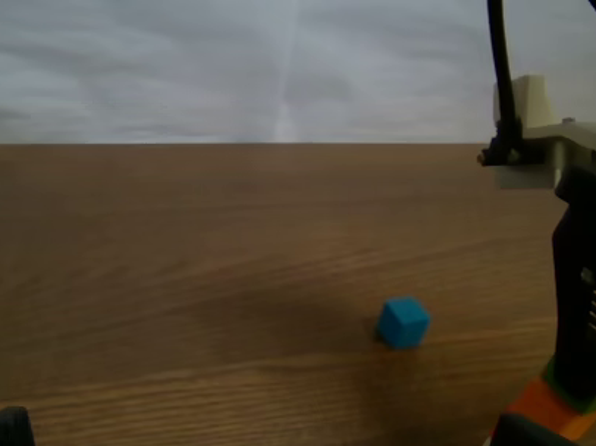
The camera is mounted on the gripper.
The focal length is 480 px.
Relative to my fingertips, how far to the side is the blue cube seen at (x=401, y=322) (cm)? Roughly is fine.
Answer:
9 to the right
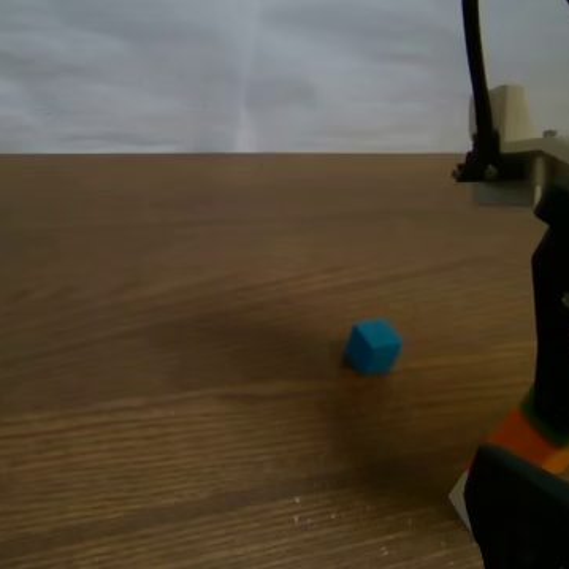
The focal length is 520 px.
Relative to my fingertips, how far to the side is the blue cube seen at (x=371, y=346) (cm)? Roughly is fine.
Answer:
9 to the right
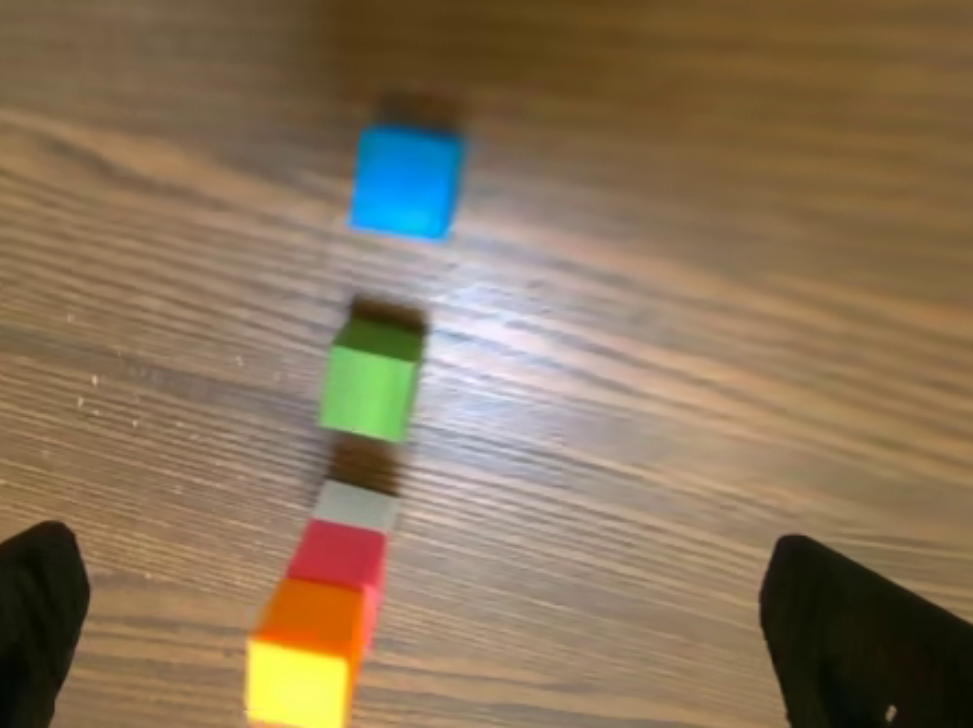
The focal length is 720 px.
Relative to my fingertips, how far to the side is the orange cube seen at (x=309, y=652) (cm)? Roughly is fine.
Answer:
3 to the left
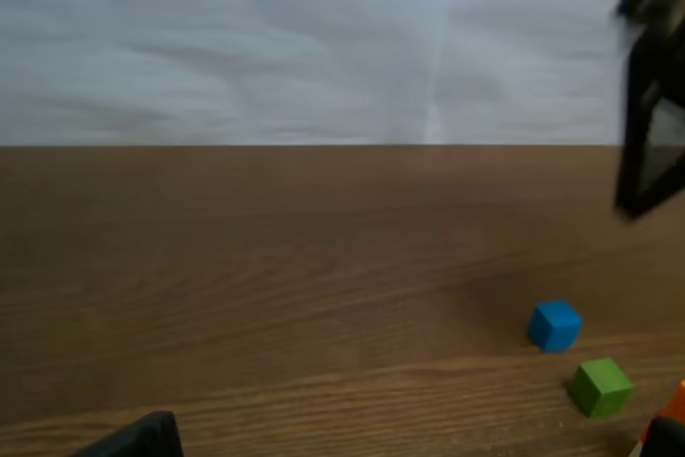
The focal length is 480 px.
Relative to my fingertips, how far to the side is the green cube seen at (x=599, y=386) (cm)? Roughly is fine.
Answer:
11 to the right
